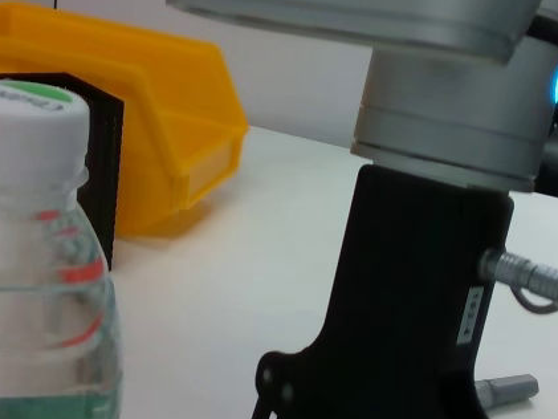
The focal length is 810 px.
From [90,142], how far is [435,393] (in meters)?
0.299

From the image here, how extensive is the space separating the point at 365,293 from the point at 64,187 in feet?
0.275

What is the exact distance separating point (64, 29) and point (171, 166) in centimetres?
19.9

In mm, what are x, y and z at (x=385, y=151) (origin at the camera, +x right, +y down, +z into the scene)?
(28, -15, 211)

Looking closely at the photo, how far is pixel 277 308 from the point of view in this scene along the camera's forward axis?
495 millimetres

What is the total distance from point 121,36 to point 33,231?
1.545 ft

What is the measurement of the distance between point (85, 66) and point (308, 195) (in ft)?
0.816

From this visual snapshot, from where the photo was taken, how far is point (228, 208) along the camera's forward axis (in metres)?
0.635

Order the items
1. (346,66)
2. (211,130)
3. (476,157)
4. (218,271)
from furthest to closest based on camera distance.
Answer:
(346,66) > (211,130) > (218,271) > (476,157)

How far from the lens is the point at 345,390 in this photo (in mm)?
225

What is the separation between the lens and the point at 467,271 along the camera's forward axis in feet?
0.684

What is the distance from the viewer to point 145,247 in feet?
1.792

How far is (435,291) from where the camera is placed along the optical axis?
0.208m

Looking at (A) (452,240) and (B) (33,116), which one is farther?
(A) (452,240)

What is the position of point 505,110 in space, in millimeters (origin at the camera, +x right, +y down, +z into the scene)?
(56, -25, 200)

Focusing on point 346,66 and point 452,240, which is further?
point 346,66

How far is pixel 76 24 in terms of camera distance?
641mm

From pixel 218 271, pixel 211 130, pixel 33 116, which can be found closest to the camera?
pixel 33 116

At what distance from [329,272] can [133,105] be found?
0.173 metres

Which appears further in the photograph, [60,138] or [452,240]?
[452,240]

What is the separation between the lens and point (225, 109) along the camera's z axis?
2.059 feet

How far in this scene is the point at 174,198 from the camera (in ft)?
1.739

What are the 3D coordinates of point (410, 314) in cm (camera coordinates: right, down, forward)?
(3.4, 2.8, 21.2)
